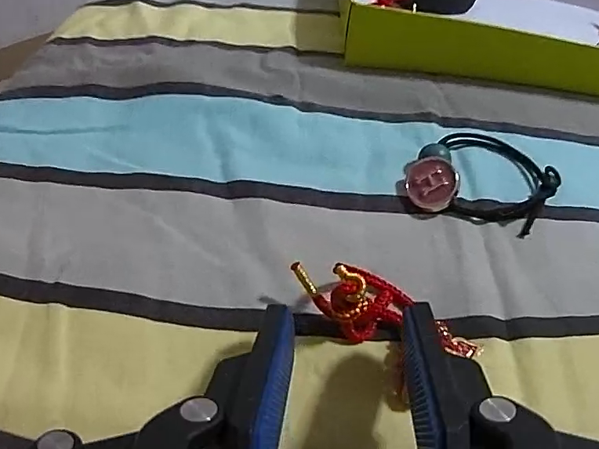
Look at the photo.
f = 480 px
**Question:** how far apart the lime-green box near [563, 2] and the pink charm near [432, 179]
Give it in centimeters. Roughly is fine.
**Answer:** Straight line: 29 cm.

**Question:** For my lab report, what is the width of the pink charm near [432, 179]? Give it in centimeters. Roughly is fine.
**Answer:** 2 cm

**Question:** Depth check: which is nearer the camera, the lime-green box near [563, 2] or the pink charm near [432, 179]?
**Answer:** Pretty sure it's the pink charm.

